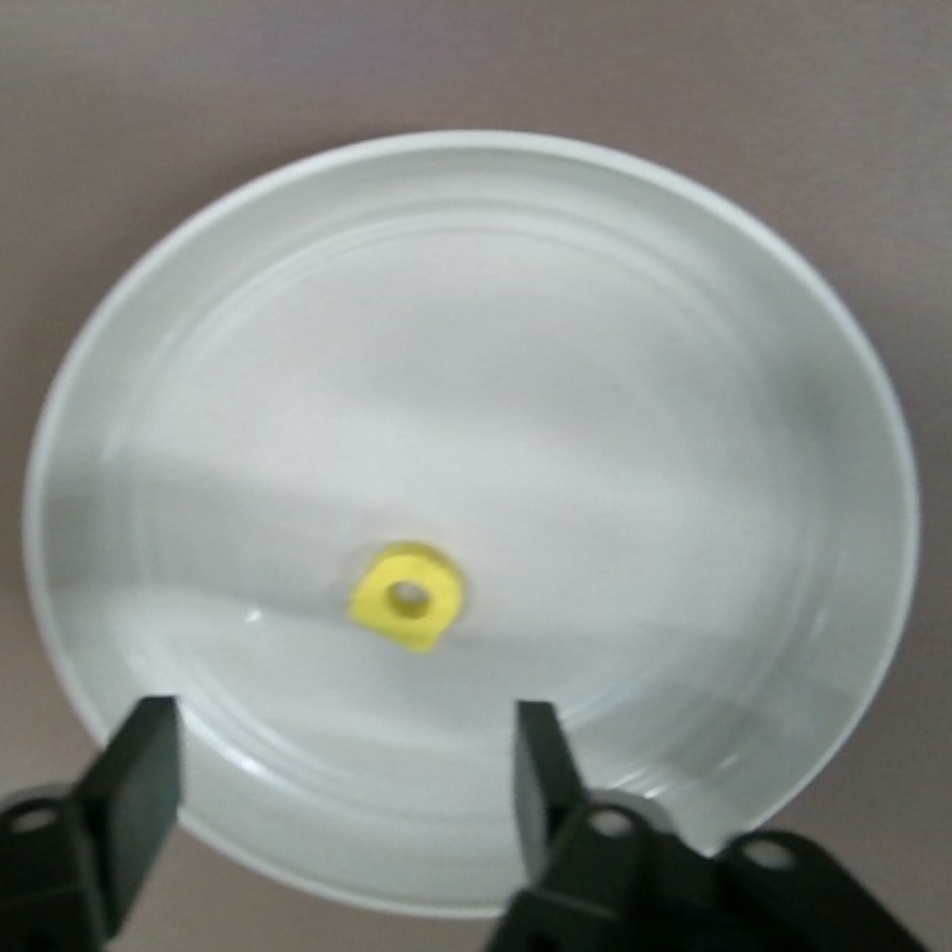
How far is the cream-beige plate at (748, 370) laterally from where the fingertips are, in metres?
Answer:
It's 0.086m to the right.
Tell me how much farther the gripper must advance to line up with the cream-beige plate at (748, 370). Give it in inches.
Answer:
Approx. 1.1in.
